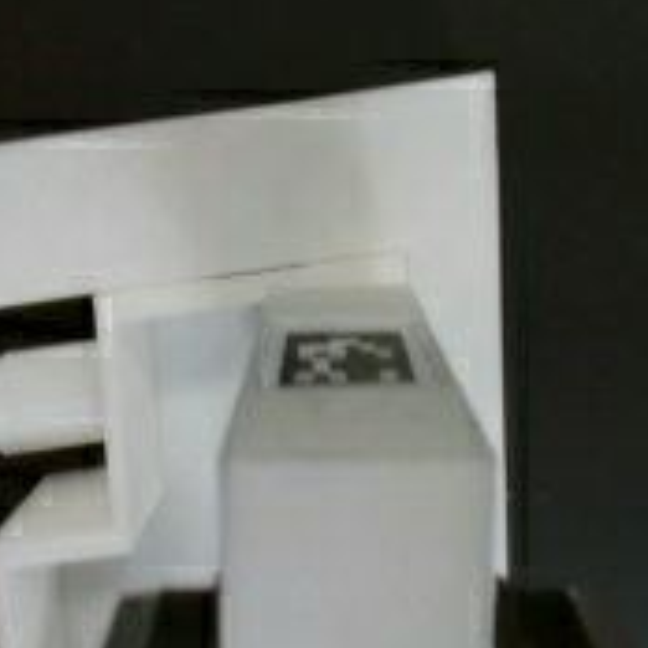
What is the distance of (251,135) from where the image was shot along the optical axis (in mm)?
129

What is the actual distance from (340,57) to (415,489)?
0.103m

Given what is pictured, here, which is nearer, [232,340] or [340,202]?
[340,202]

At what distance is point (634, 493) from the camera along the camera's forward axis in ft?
0.536

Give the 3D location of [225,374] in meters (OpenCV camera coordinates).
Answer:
(-0.027, 0.008, 0.162)

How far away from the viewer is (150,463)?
15.8 centimetres

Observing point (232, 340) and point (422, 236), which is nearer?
point (422, 236)

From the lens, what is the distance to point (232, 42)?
15.6cm

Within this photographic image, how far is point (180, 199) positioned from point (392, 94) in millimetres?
49

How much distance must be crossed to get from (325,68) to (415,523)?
0.103 m

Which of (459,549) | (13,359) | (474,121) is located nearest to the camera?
(459,549)

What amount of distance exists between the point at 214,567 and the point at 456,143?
0.095 metres

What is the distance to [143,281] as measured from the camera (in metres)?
0.134

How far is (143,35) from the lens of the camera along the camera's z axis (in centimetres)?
15.7

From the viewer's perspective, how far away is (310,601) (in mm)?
65

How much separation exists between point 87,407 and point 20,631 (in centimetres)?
3.6

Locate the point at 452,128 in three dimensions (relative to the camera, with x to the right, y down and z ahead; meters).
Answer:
(0.028, -0.024, 0.128)

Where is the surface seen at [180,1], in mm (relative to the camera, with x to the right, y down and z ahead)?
(-38, -48, 156)

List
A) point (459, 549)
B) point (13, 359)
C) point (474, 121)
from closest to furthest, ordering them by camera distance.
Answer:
point (459, 549) → point (474, 121) → point (13, 359)

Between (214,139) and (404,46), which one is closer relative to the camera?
(214,139)

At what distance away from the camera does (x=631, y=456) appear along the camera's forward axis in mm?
163

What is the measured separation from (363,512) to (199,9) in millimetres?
113

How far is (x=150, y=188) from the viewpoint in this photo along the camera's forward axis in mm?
131
